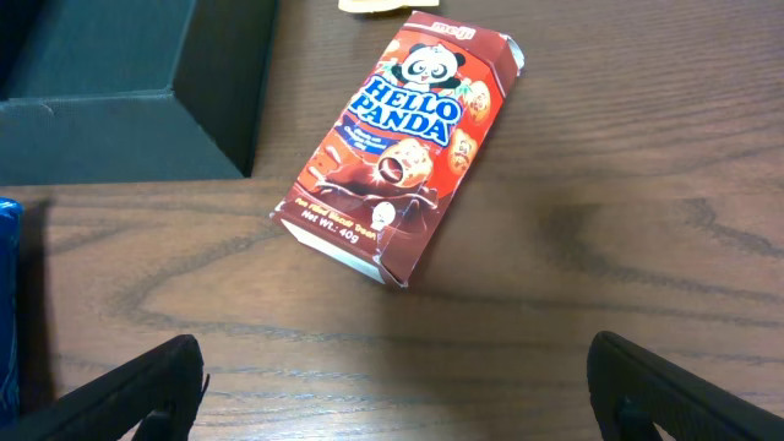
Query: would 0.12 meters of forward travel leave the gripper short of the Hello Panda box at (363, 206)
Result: no
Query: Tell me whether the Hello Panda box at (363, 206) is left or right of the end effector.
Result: left
